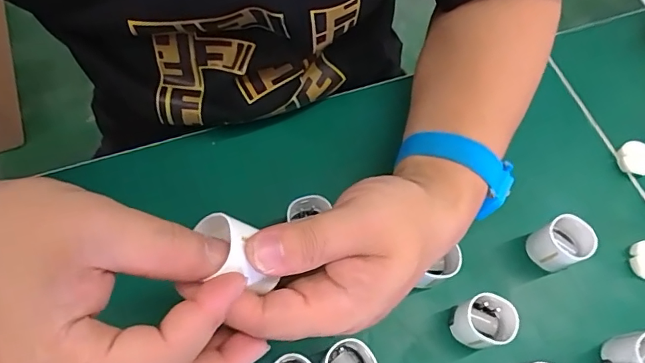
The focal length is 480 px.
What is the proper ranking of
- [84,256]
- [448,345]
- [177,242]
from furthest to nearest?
[448,345] → [177,242] → [84,256]

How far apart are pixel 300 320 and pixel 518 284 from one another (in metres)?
0.20

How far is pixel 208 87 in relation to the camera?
1.117 ft

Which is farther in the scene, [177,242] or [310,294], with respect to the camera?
[310,294]

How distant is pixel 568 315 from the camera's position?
0.33 metres

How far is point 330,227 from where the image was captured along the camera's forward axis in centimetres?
21.5

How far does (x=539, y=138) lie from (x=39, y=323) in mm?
366

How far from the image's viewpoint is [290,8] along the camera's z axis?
0.889ft

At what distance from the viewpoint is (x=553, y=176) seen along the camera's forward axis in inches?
14.97

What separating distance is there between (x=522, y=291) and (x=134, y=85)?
1.039 feet

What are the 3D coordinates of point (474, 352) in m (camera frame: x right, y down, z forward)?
(0.100, 0.112, 0.320)

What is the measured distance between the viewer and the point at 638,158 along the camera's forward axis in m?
0.38

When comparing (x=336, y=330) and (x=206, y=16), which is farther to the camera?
(x=206, y=16)

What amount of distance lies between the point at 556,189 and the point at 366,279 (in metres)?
0.23

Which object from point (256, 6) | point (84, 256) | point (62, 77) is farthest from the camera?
point (62, 77)

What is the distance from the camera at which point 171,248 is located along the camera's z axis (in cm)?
18.9

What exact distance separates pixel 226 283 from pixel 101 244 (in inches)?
2.02

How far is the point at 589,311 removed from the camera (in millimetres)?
336

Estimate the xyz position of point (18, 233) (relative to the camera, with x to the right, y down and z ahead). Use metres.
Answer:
(-0.108, 0.018, 0.166)

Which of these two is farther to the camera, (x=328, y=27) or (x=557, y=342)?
(x=557, y=342)

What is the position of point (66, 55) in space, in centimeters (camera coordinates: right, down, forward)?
(-71.2, -34.9, 129.4)

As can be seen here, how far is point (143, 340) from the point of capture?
17.0cm
